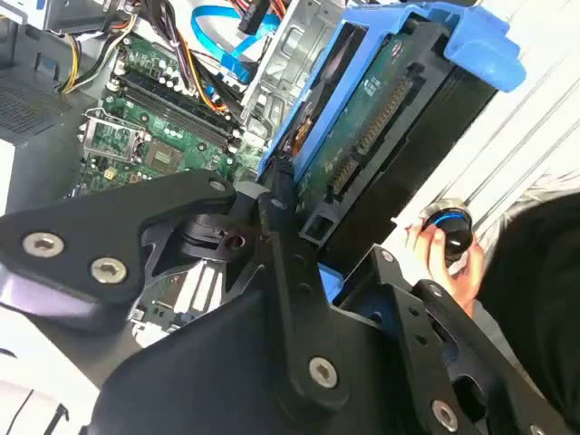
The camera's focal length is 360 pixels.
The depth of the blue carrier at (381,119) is 4.1 in.
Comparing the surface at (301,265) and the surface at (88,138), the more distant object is the surface at (88,138).
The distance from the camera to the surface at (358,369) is 3.0 in.
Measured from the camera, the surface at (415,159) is 4.2 in away.
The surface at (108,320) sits 2.5 in from the camera.
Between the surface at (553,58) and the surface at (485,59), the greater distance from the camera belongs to the surface at (553,58).
